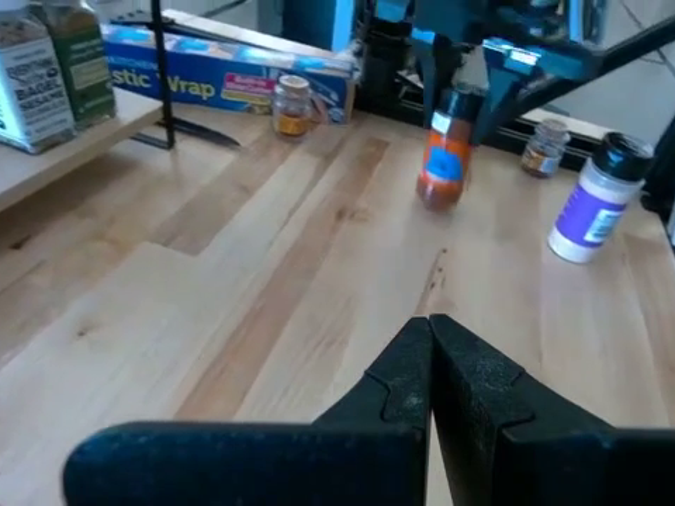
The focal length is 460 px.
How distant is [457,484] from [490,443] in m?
0.024

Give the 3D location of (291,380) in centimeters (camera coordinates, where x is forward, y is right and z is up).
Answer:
(28.3, -2.7, -7.8)

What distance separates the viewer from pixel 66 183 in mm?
403

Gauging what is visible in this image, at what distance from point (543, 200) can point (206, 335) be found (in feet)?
1.217

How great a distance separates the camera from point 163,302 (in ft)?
1.044

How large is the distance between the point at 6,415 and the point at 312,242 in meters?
0.221

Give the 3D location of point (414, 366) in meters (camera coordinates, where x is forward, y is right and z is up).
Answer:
(0.075, 0.013, -0.019)

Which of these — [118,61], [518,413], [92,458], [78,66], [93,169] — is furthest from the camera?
[118,61]

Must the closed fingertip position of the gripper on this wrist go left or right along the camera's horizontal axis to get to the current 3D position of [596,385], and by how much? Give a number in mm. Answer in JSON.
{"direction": "right", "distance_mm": 161}

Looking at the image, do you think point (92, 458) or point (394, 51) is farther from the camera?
point (394, 51)

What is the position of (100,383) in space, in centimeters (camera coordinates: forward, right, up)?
(27.1, -13.4, -7.4)

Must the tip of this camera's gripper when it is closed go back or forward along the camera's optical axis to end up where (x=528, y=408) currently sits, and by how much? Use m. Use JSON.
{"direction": "back", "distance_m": 0.048}

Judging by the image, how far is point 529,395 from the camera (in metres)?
0.063

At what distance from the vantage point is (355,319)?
0.324 metres

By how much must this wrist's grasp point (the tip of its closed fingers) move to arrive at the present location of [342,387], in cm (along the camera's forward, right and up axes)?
(17.5, -1.7, -6.3)

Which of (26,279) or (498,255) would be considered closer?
(26,279)

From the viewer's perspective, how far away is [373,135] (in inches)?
21.17

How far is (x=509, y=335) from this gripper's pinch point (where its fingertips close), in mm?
249

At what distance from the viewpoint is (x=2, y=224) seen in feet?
1.176

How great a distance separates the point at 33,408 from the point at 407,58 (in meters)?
0.500

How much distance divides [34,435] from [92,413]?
0.026 m

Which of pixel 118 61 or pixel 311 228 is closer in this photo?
pixel 311 228

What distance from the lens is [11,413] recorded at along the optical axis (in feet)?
0.829

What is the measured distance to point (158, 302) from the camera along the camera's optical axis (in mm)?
318

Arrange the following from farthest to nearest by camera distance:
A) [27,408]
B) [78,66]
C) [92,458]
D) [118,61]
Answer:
[118,61] > [78,66] > [27,408] > [92,458]

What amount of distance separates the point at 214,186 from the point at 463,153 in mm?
224

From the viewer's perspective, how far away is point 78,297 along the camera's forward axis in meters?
0.315
